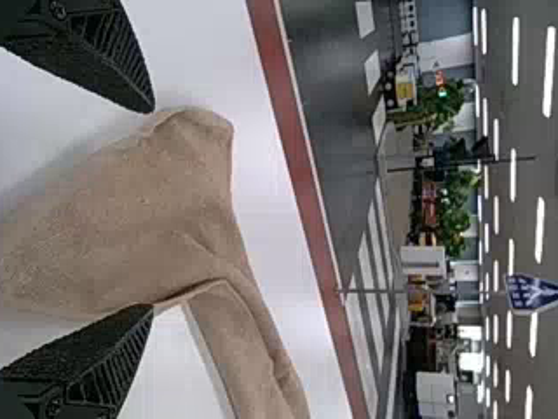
Seen from the camera, pixel x=530, y=145 lies at a depth of 6.5 m.
In this image, pixel x=529, y=168 is behind pixel x=536, y=46 by roughly 1.0 m.
In this image, the depth of pixel x=227, y=157 is roughly 0.5 m.
The z-distance from the camera to pixel x=466, y=217 is 11.0 m.
The distance from the camera to pixel x=372, y=226 is 5.8 m.
